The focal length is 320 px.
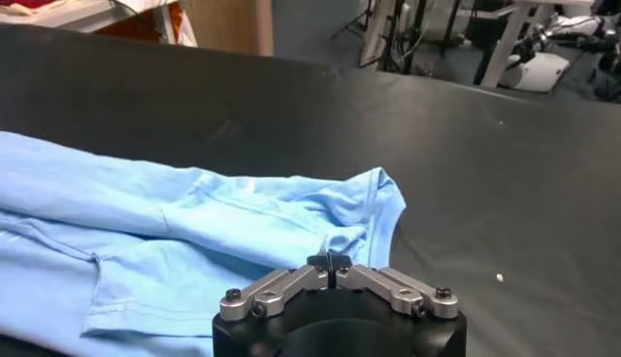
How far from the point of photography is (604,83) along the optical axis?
261.8 cm

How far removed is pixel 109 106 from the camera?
437 mm

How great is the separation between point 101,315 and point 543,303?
0.328 meters

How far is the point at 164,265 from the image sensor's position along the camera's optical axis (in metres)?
0.251

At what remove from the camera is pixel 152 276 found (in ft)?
0.812

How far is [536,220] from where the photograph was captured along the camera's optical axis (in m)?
0.315

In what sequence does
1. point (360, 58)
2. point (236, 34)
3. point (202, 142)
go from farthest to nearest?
point (360, 58)
point (236, 34)
point (202, 142)

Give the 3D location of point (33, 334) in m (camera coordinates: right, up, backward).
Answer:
(-0.185, -0.100, -0.210)

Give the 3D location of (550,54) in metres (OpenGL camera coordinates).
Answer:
(1.789, 0.965, -2.367)

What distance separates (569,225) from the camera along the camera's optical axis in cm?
31.3

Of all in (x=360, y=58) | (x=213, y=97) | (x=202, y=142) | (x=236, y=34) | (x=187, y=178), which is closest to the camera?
(x=187, y=178)

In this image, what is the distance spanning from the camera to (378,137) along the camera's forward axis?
411mm

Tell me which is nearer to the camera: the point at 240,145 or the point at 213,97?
the point at 240,145

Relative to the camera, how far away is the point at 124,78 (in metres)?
0.501

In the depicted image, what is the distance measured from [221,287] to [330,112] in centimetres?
28.6

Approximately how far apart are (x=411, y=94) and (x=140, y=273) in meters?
0.442

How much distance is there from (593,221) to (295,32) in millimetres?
3484

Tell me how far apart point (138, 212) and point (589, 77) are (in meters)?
3.723

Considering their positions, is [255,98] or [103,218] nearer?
[103,218]

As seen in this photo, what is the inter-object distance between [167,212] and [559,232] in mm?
362

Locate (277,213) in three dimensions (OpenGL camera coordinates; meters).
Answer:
(-0.030, -0.027, -0.285)

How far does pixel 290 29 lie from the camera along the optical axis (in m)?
3.432

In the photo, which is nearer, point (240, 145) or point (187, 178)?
point (187, 178)
